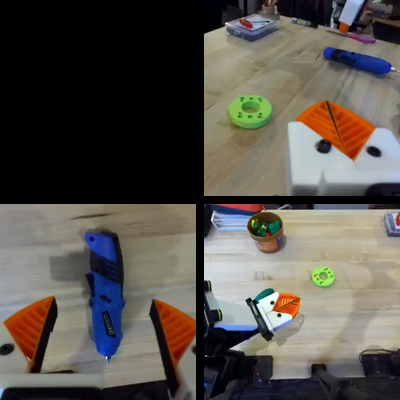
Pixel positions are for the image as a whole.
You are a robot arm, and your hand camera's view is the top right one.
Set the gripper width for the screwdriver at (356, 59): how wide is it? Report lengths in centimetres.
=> 4.5 centimetres.
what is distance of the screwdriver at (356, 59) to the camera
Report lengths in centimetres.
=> 60.2 centimetres.
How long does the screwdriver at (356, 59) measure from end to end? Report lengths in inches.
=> 9.7 inches.
